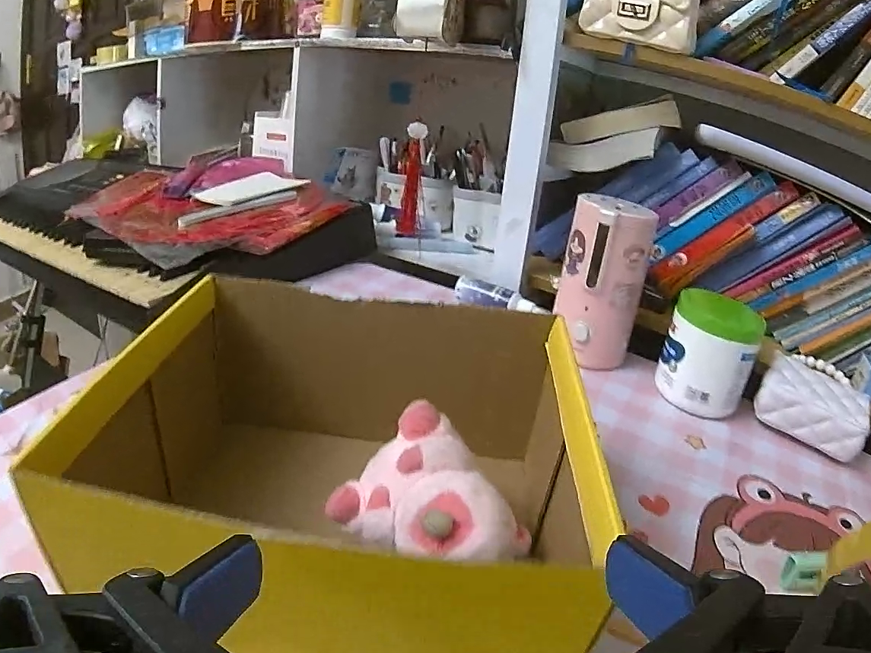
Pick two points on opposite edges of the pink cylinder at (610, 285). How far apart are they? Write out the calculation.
Physical size ~ 8.2 cm
Endpoints: (559, 274), (642, 293)
Size in pixels = sqrt((642 - 559)**2 + (293 - 274)**2) = 85 px
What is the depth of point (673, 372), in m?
0.50
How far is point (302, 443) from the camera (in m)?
0.40
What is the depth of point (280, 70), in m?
1.02
